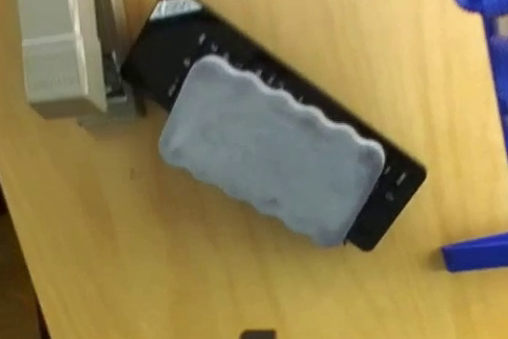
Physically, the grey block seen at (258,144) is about 4.0 in in length.
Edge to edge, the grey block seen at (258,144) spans 2.2 in.
